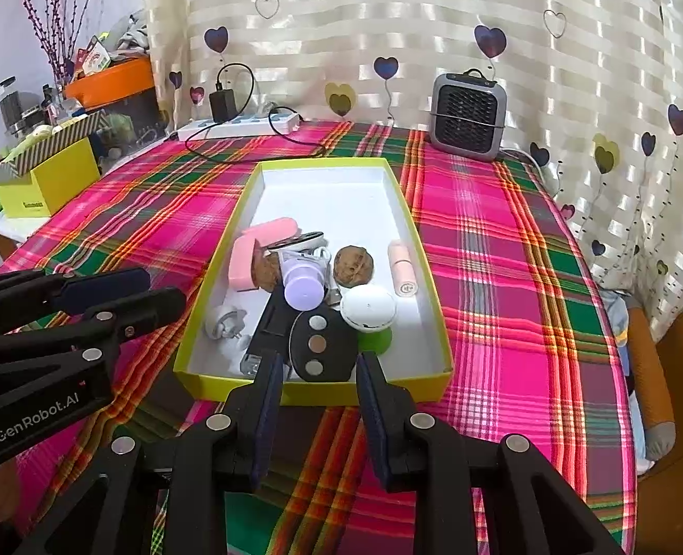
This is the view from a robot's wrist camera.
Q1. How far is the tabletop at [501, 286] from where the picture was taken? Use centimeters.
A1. 24.6 centimeters

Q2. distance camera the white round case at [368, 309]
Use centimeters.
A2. 18.2 centimeters

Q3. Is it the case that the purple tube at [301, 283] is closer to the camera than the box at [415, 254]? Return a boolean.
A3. True

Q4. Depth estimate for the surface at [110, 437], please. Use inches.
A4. 5.6 inches

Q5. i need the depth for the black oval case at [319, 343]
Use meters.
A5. 0.179 meters

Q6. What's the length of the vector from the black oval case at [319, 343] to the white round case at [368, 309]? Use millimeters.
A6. 34 millimeters

